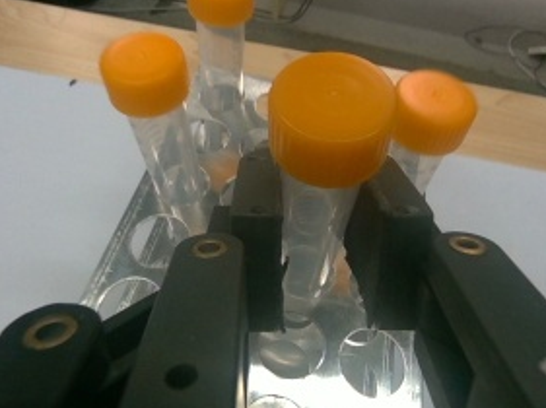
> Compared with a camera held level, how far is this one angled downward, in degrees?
56°
